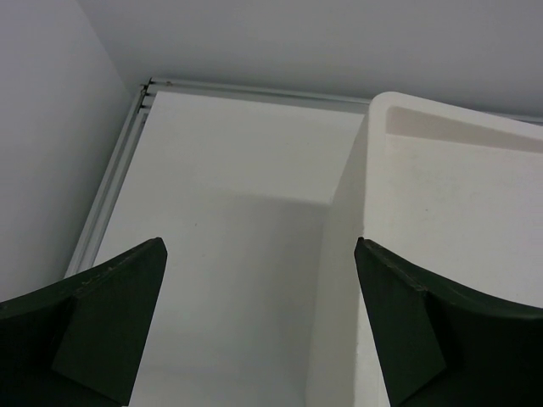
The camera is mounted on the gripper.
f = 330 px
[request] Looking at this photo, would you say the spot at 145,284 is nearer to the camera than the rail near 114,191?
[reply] Yes.
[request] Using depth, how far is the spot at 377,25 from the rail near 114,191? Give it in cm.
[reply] About 49.8 centimeters.
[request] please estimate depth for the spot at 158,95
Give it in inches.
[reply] Around 24.8 inches.
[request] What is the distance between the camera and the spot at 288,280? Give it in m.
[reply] Around 0.480 meters.
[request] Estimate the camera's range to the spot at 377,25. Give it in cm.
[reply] Looks like 50.7 centimeters.
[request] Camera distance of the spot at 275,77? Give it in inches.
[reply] 24.9 inches from the camera.
